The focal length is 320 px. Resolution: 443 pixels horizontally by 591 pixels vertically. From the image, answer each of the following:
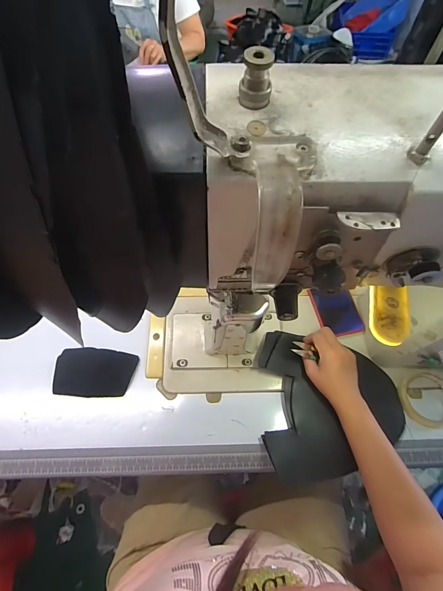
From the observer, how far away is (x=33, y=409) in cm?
52.5

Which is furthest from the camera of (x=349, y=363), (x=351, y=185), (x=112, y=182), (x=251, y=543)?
(x=349, y=363)

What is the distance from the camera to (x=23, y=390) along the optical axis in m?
0.54

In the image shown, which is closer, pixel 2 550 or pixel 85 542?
pixel 2 550

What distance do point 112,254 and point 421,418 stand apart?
0.56 metres

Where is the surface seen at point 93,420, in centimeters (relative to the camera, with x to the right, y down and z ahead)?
(-20.7, 20.2, 51.7)

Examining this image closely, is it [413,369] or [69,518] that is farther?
[69,518]

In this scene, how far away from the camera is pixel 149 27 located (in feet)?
4.34

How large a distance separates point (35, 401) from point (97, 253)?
19.70 inches

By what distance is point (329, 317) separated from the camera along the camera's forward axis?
59.7cm

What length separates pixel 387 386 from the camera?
1.786 ft

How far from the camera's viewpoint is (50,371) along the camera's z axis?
558 millimetres

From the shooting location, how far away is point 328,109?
19.8 centimetres

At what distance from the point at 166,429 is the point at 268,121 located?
46.3cm

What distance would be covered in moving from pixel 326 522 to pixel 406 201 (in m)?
0.56

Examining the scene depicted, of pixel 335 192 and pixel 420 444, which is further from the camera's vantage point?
pixel 420 444

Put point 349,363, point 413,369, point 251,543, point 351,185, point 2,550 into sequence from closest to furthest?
point 351,185 < point 251,543 < point 349,363 < point 413,369 < point 2,550

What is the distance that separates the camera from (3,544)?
889mm

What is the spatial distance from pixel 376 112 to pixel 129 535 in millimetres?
694

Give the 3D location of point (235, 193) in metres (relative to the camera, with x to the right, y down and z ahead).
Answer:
(0.008, -0.061, 0.190)

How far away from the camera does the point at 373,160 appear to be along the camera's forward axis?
0.611 ft

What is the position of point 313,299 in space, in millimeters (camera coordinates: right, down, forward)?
(177, 9, 612)

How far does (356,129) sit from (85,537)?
1307mm
